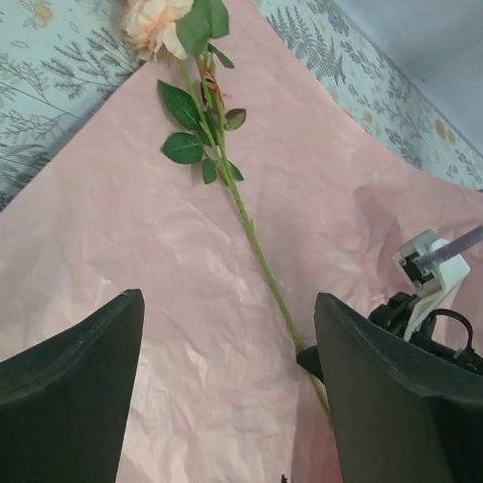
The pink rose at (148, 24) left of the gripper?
yes
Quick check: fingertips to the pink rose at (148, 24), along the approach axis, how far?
0.285 meters
